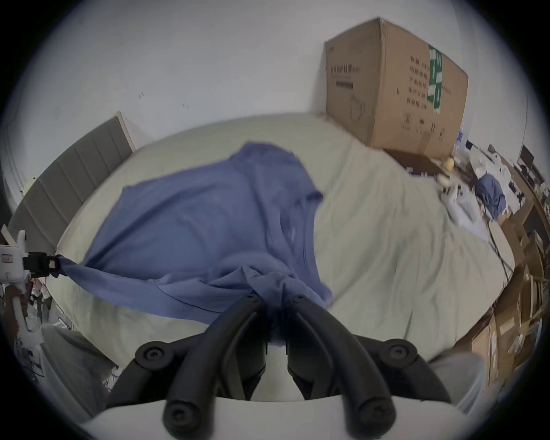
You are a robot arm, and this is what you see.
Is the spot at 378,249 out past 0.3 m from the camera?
no

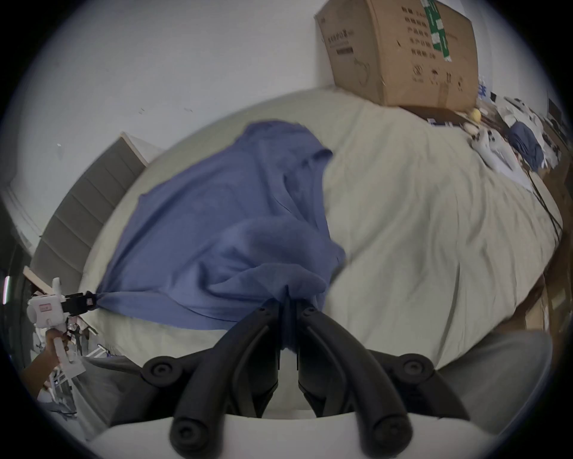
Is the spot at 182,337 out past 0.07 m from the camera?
yes

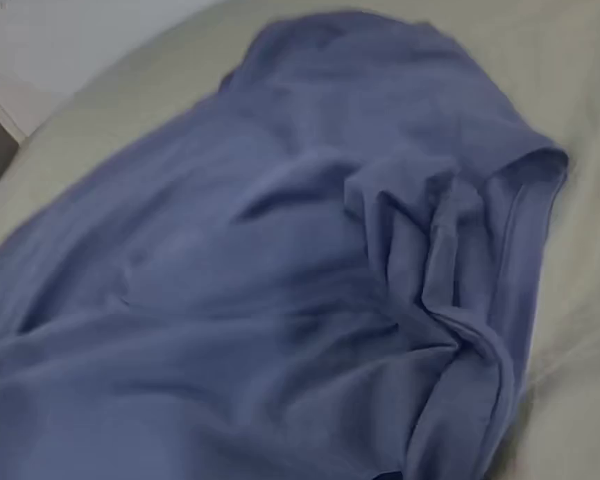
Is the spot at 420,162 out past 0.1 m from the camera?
yes

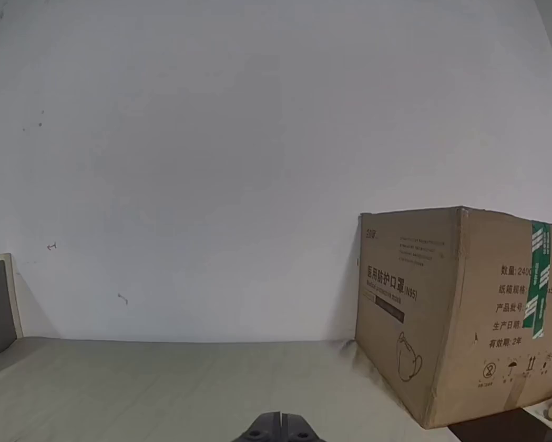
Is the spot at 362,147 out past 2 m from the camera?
no

